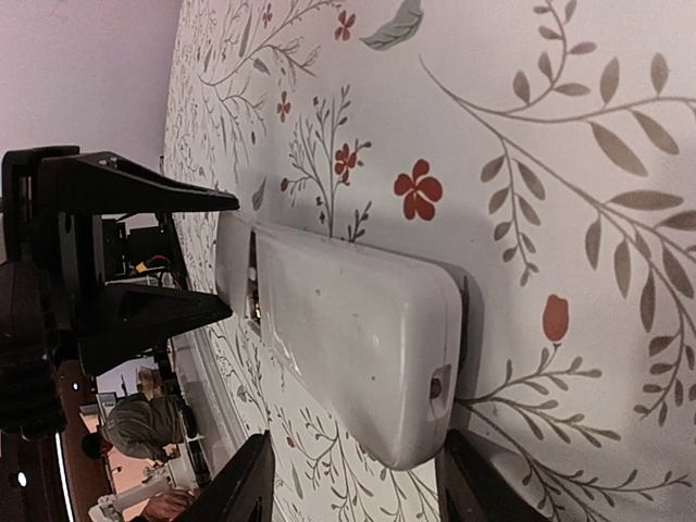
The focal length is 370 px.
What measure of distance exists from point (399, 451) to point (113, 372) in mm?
3829

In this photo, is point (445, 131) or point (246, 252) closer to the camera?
point (445, 131)

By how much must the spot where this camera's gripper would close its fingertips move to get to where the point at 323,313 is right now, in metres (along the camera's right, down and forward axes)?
(-0.009, -0.037, 0.011)

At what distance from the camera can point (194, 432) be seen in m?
0.665

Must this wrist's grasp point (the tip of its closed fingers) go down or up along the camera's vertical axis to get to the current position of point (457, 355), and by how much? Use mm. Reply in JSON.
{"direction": "up", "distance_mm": 31}

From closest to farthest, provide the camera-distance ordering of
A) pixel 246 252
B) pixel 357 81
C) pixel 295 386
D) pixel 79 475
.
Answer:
pixel 357 81 < pixel 246 252 < pixel 295 386 < pixel 79 475

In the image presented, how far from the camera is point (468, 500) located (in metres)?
0.068

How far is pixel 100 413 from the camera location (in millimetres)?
2860

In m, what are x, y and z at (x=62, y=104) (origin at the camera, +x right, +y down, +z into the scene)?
(-0.487, -0.261, 0.461)

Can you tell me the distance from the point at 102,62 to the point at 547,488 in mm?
699

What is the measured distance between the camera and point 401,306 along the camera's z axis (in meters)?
0.075

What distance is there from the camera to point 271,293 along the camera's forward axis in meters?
0.140

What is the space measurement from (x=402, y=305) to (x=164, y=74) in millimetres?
633

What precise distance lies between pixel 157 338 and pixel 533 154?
16.2 cm

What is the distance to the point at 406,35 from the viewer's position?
3.54 inches

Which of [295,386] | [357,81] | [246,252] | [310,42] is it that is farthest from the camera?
[295,386]

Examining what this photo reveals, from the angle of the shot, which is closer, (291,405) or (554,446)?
(554,446)

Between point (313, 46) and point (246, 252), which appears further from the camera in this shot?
point (246, 252)

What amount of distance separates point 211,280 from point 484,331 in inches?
10.99

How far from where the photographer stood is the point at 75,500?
2.552 metres

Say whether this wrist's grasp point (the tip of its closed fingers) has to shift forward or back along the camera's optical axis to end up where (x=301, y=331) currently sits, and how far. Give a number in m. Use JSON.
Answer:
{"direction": "forward", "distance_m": 0.025}

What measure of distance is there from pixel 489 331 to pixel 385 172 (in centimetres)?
5.3

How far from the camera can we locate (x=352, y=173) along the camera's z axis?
0.119 meters

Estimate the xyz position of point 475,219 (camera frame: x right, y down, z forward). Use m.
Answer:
(0.029, -0.009, 0.081)

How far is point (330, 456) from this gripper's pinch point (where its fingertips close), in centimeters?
7.9

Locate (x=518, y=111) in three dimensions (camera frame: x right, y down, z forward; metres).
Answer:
(0.035, -0.031, 0.067)

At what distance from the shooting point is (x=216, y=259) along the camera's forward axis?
0.593 ft
